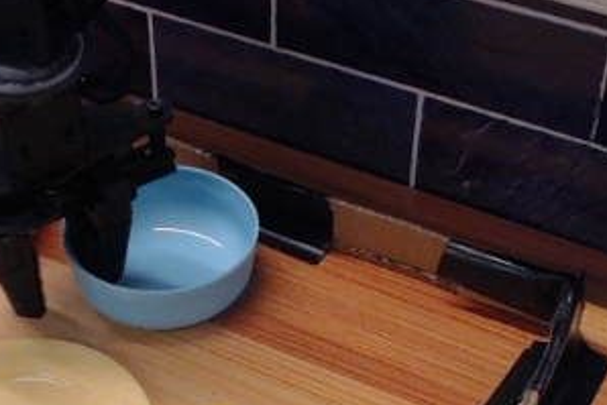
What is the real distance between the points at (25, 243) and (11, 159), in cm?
3.5
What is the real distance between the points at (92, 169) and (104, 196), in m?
0.010
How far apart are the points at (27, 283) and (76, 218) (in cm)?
3.7
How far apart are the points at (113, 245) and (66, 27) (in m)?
0.099
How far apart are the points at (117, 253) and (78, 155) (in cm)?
5.2
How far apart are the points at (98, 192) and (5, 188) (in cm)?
3.8
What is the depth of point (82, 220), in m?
0.463
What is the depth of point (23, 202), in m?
0.437
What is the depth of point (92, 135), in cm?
43.2
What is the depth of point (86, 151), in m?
0.424
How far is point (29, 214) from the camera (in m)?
0.436
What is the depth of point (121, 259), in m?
0.466
